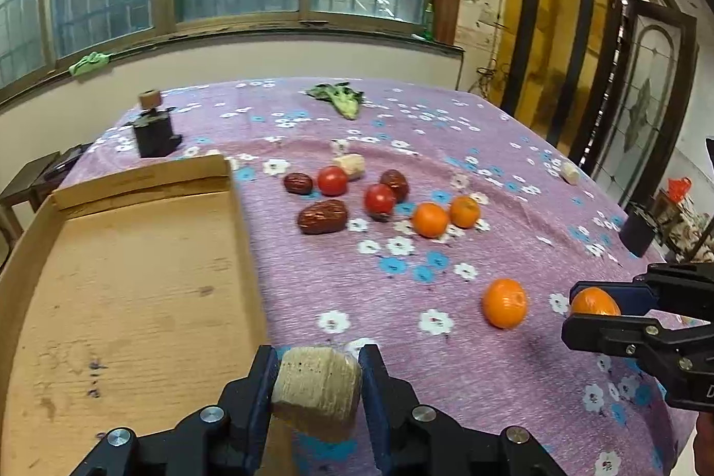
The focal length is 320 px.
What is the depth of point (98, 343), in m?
0.173
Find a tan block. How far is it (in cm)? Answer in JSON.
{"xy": [316, 395], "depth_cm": 9.2}
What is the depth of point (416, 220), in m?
0.268
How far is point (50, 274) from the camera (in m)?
0.210
